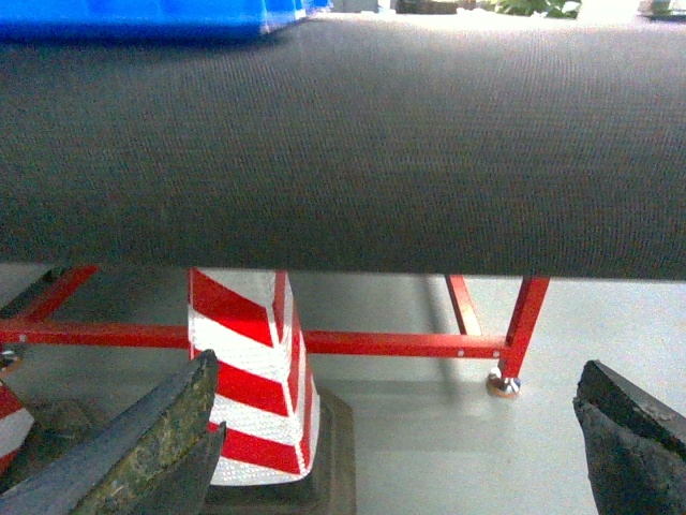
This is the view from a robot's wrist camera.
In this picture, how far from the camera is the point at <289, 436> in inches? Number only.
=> 27.3
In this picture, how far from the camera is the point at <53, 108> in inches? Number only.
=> 6.1
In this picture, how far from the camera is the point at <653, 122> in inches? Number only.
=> 5.9
